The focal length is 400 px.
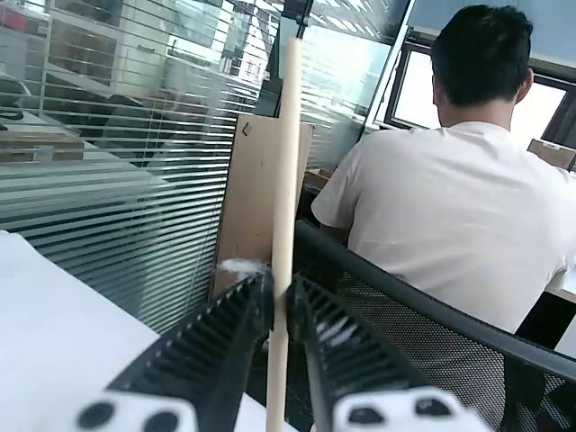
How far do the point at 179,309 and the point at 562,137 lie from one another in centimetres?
194.7

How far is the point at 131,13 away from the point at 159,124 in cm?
25.2

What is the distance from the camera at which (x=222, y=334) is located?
0.101m

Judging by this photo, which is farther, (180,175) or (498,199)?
(180,175)

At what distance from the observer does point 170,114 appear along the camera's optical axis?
103.1 cm

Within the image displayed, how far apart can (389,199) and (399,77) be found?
4.894ft

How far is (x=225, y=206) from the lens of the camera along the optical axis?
112.7cm

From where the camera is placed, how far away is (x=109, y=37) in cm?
84.6

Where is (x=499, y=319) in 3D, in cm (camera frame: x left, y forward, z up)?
(-36.6, 73.5, -18.7)

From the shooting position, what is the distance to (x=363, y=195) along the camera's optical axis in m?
0.822

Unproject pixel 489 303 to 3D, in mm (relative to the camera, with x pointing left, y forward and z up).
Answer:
(-344, 729, -156)

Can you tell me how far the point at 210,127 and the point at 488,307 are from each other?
832mm

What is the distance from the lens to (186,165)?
3.681ft

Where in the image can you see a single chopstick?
(285, 153)

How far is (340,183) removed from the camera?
2.820 feet

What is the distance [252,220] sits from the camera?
4.098 ft

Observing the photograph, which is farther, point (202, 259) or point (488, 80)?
point (202, 259)
